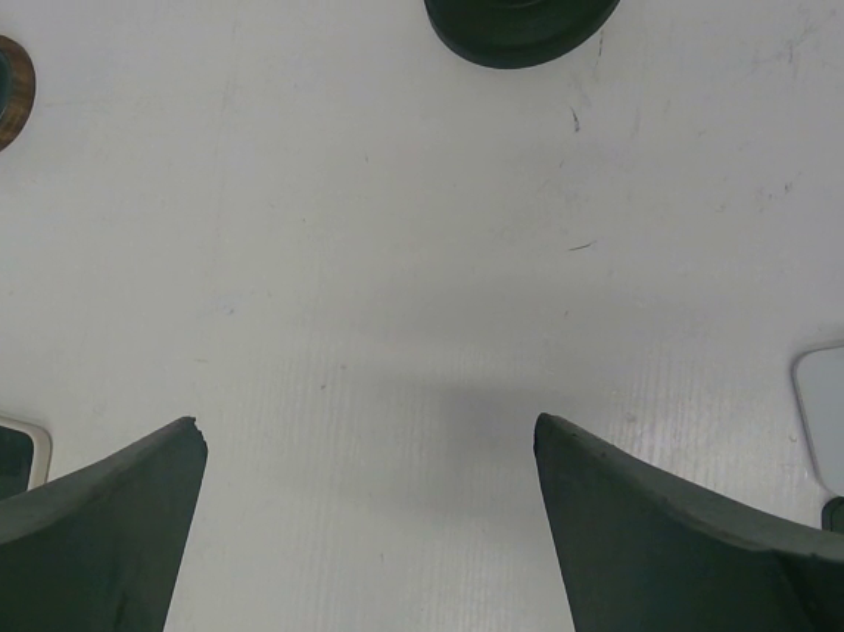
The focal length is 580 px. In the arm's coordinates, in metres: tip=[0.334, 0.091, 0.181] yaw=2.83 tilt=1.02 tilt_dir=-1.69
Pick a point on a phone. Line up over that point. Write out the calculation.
Phone: pixel (5, 455)
Where the gripper would land: (466, 424)
Gap right in the image ≈ -0.315 m
Gap up in the image ≈ -0.020 m
Image right, in the arm's axes = (cos(yaw), sin(yaw)) = (cos(2.83), sin(2.83)) = (-0.952, 0.307)
Image up, in the arm's axes = (-sin(yaw), cos(yaw)) = (-0.307, -0.952)
Move = gap right * image right + gap up * image up = -0.315 * (-0.952, 0.307) + (-0.020) * (-0.307, -0.952) = (0.306, -0.078) m
Target = tip + move = (0.334, 0.091) + (0.306, -0.078) = (0.640, 0.013) m
Length of the move = sqrt(0.306^2 + (-0.078)^2) = 0.316 m
Already lined up (within 0.02 m)? 0.316 >= 0.02, so no
